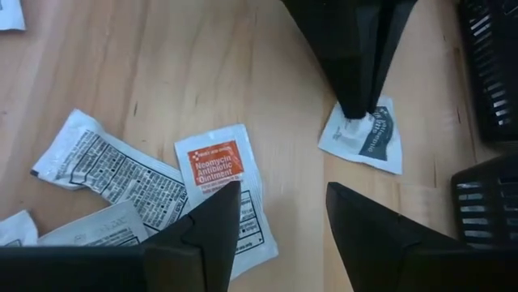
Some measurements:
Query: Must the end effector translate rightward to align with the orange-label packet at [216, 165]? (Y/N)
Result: N
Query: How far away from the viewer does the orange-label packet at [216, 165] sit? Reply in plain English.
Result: The camera is 11.5 cm from the orange-label packet at [216, 165].
